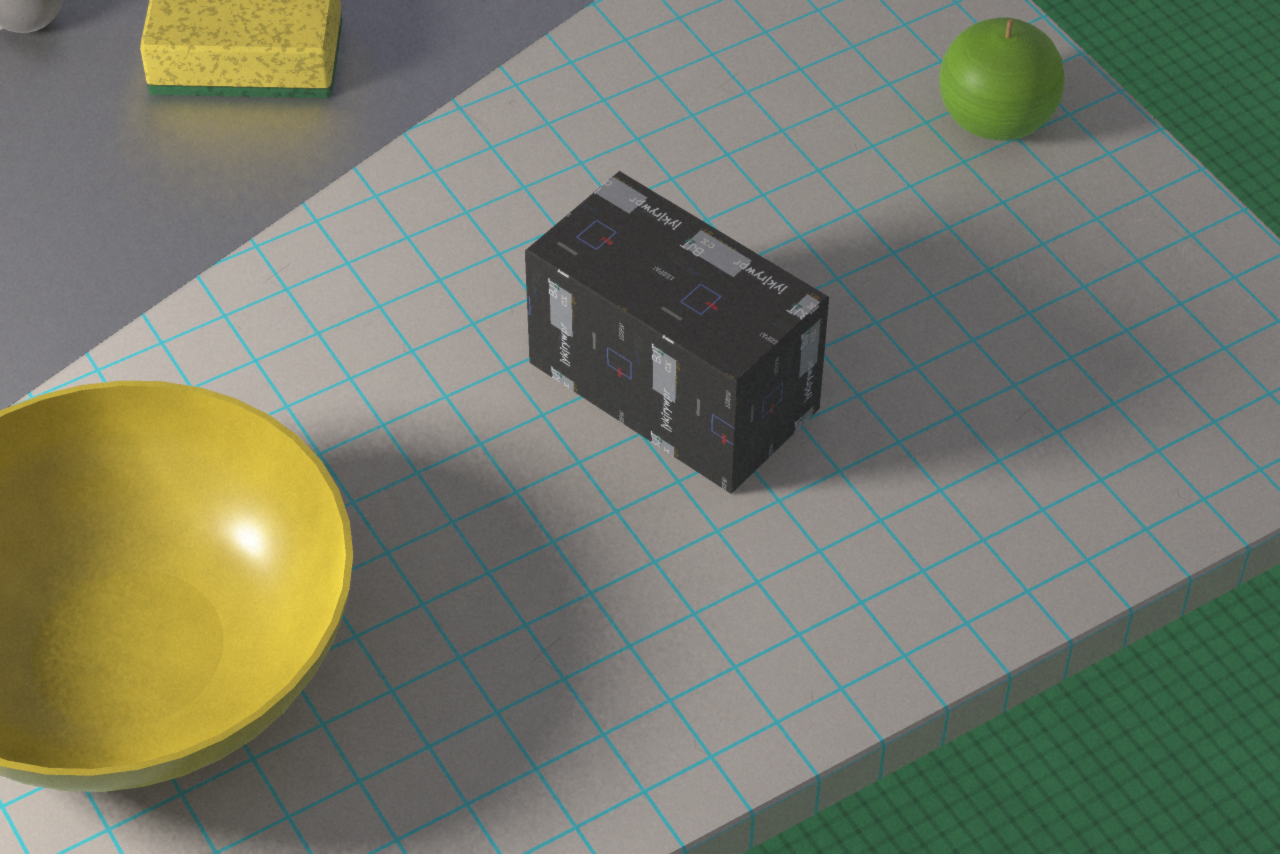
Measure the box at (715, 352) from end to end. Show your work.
Actual size ≈ 14.7 cm
Opposite edges: (539, 238), (811, 415)
Apparent size = √((811 − 539)² + (415 − 238)²) = 325 px
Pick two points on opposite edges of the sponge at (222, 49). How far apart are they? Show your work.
Actual size ≈ 9.7 cm
Opposite edges: (140, 49), (338, 49)
Apparent size = 338 − 140 = 198 px
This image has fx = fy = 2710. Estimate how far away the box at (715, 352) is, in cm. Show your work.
Depth = focal length × actual size ÷ apparent size = 2710 × 14.7 ÷ 325 = 122.6 cm
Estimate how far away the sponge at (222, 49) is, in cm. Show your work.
Depth = focal length × actual size ÷ apparent size = 2710 × 9.7 ÷ 198 = 132.8 cm
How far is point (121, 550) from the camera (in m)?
1.174
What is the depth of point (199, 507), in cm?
117.6
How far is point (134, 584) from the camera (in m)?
1.165
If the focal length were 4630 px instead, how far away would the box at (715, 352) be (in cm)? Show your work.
Depth = focal length × actual size ÷ apparent size = 4630 × 14.7 ÷ 325 = 209.4 cm
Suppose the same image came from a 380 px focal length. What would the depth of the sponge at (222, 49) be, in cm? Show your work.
Depth = focal length × actual size ÷ apparent size = 380 × 9.7 ÷ 198 = 18.6 cm
